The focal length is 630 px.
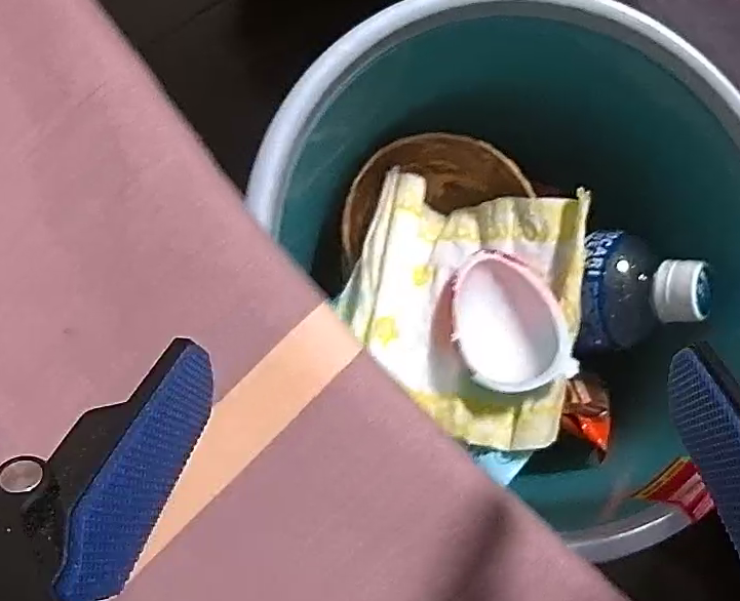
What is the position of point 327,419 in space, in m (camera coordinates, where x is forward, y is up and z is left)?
(0.152, -0.029, 0.010)

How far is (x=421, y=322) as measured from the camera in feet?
0.96

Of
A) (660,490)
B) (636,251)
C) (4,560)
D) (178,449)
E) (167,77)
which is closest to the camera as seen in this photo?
(4,560)

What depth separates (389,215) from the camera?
0.31 meters

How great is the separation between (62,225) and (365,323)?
0.16 m

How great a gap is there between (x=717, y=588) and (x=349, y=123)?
71.7 centimetres

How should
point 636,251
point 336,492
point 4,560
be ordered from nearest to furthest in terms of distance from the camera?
point 4,560 < point 336,492 < point 636,251

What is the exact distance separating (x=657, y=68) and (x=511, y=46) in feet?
0.23

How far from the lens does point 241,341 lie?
153mm

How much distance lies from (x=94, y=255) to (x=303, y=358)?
60 millimetres

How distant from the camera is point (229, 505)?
0.477 feet

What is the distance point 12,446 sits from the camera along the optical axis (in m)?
0.14

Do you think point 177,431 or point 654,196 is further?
point 654,196

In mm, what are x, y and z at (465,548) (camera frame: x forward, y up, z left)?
(149, -63, -22)

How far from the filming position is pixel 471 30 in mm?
250

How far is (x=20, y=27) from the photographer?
0.16m

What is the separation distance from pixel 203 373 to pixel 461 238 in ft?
0.73

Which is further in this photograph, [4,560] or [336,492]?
[336,492]

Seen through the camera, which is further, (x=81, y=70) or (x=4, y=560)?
(x=81, y=70)

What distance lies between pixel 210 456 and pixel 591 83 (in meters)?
0.24

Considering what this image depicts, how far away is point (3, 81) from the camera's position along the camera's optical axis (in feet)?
0.52

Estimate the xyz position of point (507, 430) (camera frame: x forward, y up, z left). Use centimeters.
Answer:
(27.6, -6.0, -6.0)

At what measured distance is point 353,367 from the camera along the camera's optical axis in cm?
15.5
